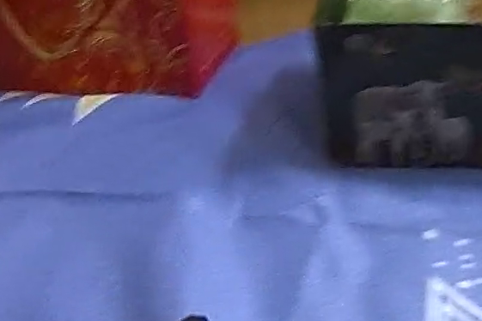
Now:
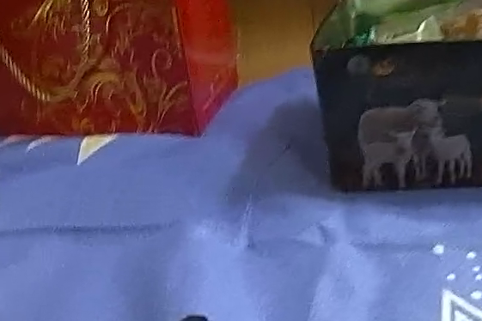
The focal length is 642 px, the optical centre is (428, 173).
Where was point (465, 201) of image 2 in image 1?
[459, 184]
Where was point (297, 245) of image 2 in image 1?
[289, 222]
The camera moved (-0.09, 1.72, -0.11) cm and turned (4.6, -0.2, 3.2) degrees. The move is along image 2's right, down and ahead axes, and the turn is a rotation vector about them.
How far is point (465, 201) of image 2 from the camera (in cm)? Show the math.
Same point in image 1: (459, 184)
Lens distortion: small
Corrected for the turn = (459, 184) rotated by (-4.6, 0.2, -3.2) degrees = (463, 234)
Parallax in y = 234 - 201 = 33 px
Pixels from centre = 234 - 173 = 61 px
Depth = (focal length * move down - pixels from centre * move ahead) / parallax = (642 * 1.72 - 61 * (-0.11)) / 33 = (1104.24 - (-6.71)) / 33 = 1110.95 / 33 = 33.7 cm
